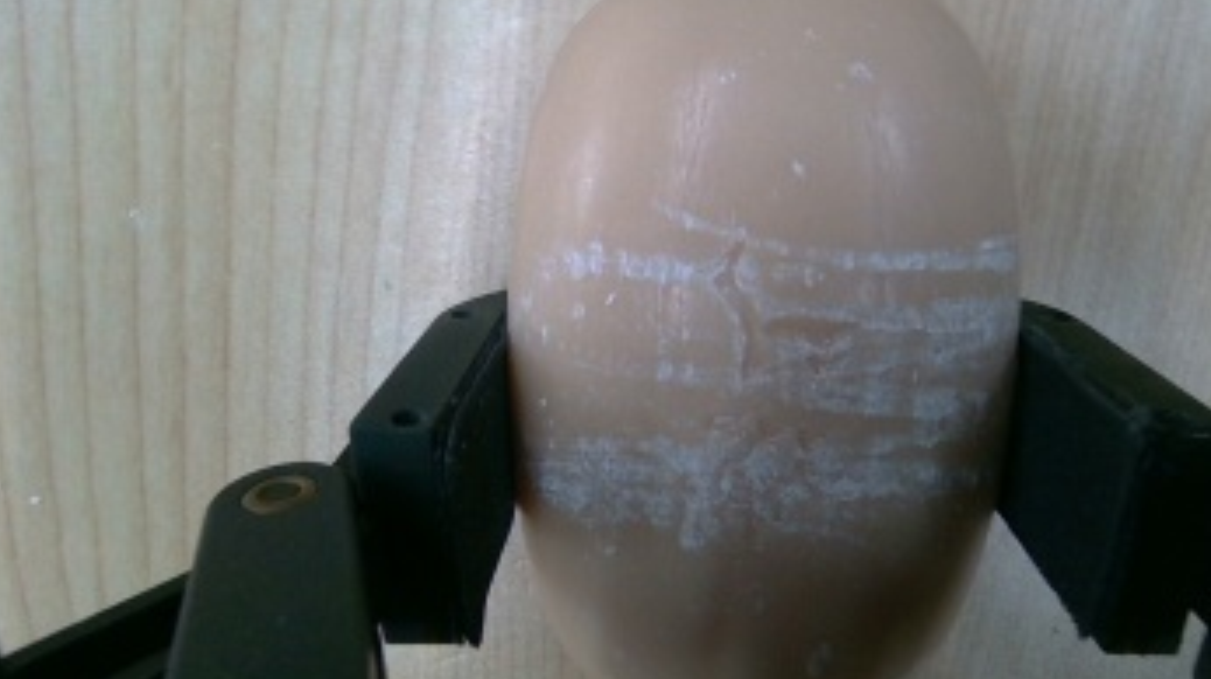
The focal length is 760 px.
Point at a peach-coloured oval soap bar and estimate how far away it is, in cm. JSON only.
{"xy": [761, 285], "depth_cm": 6.8}
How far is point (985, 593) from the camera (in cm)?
11.1
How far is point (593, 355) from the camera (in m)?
0.071
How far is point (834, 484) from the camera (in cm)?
7.1
